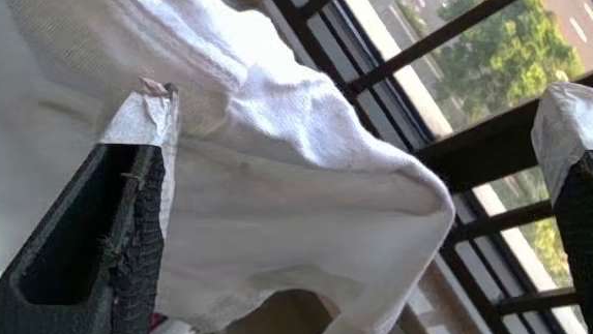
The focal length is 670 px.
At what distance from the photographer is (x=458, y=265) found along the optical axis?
956 mm

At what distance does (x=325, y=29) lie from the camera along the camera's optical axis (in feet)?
3.126

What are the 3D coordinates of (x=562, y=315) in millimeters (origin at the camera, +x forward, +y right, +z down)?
(944, 372, 208)

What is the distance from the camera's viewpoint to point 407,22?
2.987 feet

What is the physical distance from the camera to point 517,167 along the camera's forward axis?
88.0cm

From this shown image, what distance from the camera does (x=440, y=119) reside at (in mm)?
974

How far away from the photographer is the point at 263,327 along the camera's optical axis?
1.120m

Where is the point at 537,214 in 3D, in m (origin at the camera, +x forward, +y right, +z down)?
(0.865, 0.311, 0.061)

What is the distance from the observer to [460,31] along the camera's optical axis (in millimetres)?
811

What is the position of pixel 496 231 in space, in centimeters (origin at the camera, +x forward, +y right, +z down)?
(92.0, 27.3, 8.7)

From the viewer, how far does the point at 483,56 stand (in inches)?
34.23

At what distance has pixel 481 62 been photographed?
880 millimetres
